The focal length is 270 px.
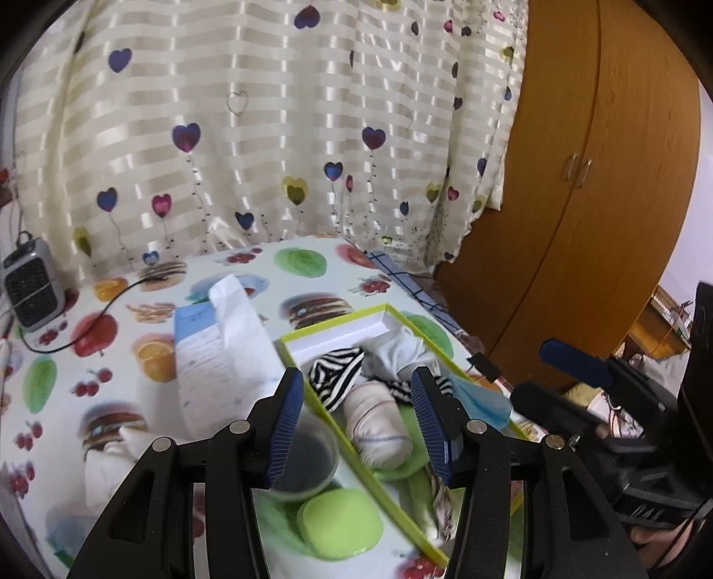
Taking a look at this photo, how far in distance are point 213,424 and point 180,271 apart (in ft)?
1.069

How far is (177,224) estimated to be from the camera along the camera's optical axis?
468mm

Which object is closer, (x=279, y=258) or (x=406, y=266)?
(x=279, y=258)

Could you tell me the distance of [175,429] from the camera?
20.1 centimetres

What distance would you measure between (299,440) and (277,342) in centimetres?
16.0

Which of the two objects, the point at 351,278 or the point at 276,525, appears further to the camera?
the point at 351,278

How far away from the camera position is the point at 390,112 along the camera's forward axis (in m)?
0.590

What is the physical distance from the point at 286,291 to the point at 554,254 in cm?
82.5

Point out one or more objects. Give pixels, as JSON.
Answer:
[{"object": "desk", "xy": [67, 356]}]

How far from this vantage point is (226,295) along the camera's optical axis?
24.8 centimetres

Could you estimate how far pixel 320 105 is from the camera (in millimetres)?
468

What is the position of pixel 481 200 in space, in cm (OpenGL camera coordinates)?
(43.5, 35.5, -83.4)

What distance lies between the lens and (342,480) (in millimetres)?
201

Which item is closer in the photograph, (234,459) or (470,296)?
(234,459)

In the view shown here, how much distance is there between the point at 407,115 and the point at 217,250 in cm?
60.6

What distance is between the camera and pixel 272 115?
0.450 meters

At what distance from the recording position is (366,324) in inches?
14.02

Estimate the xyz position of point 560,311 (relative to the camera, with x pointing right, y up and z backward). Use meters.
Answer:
(0.686, -0.031, -0.736)
